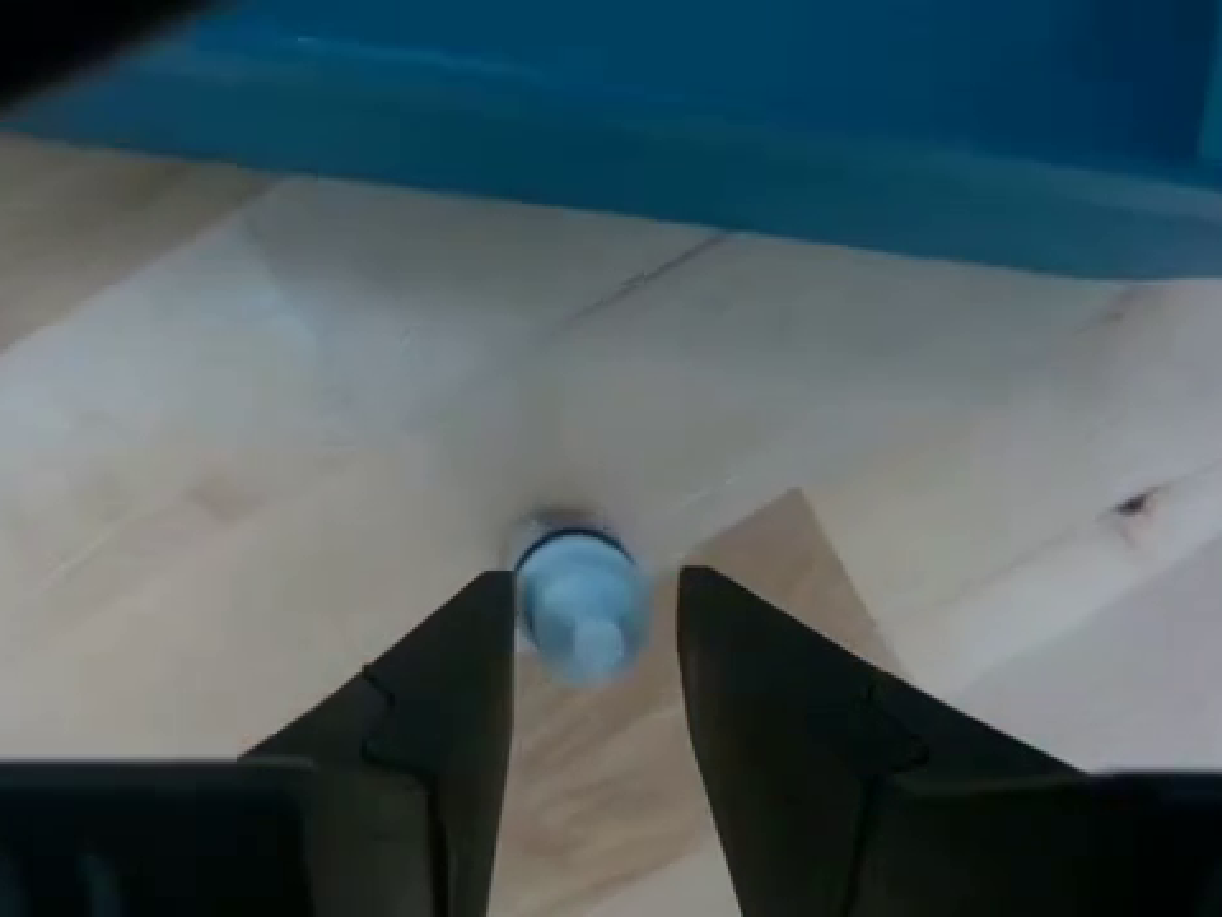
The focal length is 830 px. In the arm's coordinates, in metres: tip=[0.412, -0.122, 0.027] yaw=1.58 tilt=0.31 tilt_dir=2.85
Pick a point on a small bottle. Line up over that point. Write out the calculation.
Small bottle: pixel (581, 607)
Going straight down, the gripper lands at: (604, 610)
Gap right in the picture ≈ -0.004 m
Gap up in the picture ≈ 0.002 m
Picture right, in the arm's axes = (cos(yaw), sin(yaw)) = (cos(1.58), sin(1.58)) = (-0.009, 1.000)
Picture up, in the arm's axes = (-sin(yaw), cos(yaw)) = (-1.000, -0.009)
Move = gap right · picture right + gap up · picture up = -0.004 · (-0.009, 1.000) + 0.002 · (-1.000, -0.009) = (-0.002, -0.004) m
New position = tip + move = (0.412, -0.122) + (-0.002, -0.004) = (0.410, -0.126) m
Distance to move = √((-0.002)² + (-0.004)²) = 0.004 m
Lined up before the move (within 0.02 m)? 0.004 < 0.02, so yes
